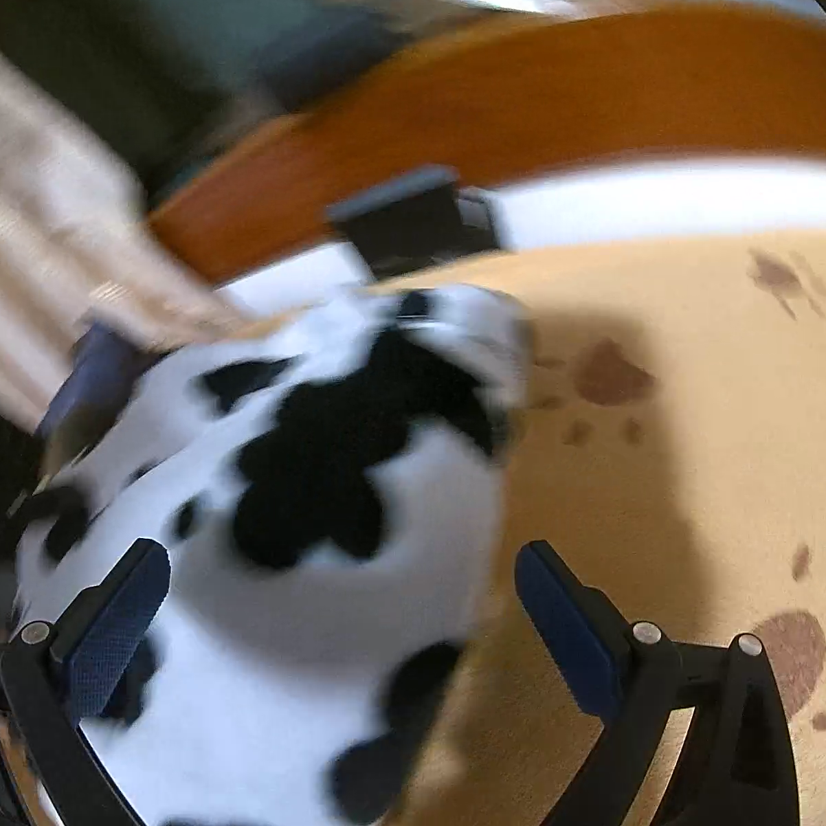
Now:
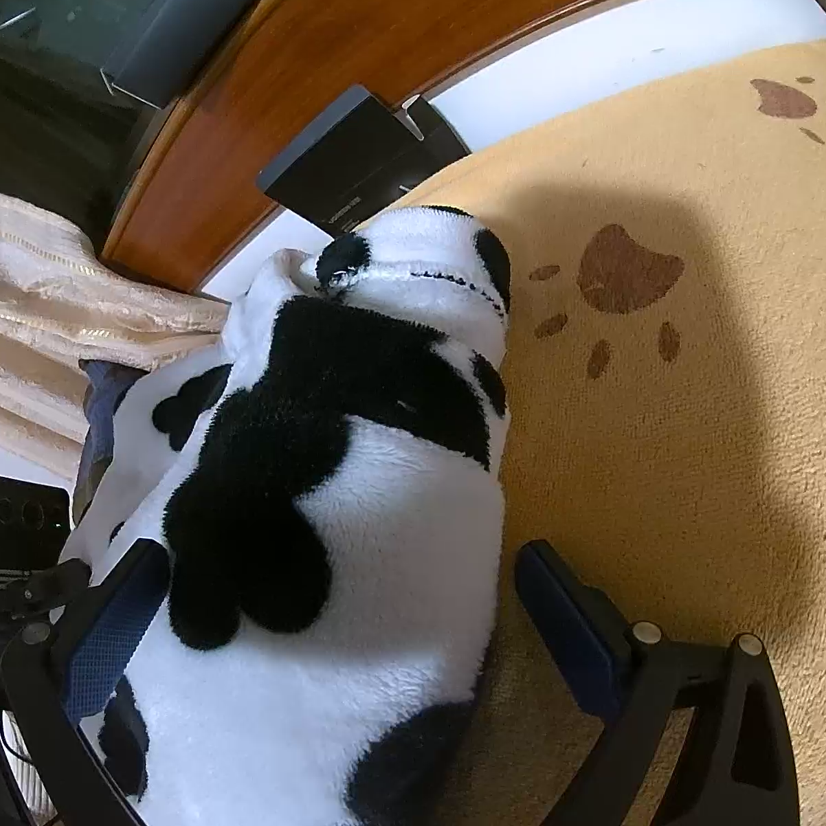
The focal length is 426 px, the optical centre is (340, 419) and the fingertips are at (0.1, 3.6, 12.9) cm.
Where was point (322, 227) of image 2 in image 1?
[372, 270]
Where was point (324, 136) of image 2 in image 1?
[404, 198]
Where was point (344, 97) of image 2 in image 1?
[429, 170]
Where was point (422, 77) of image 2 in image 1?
[495, 175]
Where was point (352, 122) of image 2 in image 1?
[431, 195]
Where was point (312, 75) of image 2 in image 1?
[406, 141]
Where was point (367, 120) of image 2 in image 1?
[439, 196]
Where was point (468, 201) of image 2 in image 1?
[504, 289]
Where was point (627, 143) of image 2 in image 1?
[636, 277]
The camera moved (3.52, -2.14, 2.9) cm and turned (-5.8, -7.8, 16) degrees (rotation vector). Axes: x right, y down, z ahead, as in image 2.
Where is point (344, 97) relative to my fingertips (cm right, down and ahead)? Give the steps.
Match in image 1: (429, 170)
Lens distortion: large, but it mostly cancels out here
Corrected for the turn = (429, 170) rotated by (5.8, 7.8, -16) degrees = (412, 75)
Disparity in x = 412 - 344 = 68 px
Pixels from centre = 412 - 340 = 72 px
Depth = (focal length × move right - pixels from centre × move ahead) / disparity = (426 × 3.52 - 72 × 2.9) / 68 = (1499.52 - 208.8) / 68 = 1290.72 / 68 = 19.0 cm
Right of the camera ≈ 0.2 cm
Down from the camera ≈ -18.2 cm
From the fingertips = (right, down, depth) - fingertips = (0.2, -18.2, 19.0) - (0.1, 3.6, 12.9) = (0.1, -21.8, 6.1) cm
Between the fingers? no
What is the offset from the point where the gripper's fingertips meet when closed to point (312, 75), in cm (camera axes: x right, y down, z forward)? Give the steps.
Match in image 1: (406, 141)
Lens distortion: too large to triangulate
Depth ≈ 19.4 cm
Right of the camera ≈ -1.7 cm
Down from the camera ≈ -20.7 cm
From the fingertips = (right, down, depth) - fingertips = (-1.7, -20.7, 19.4) - (0.1, 3.6, 12.9) = (-1.8, -24.3, 6.5) cm
Between the fingers? no
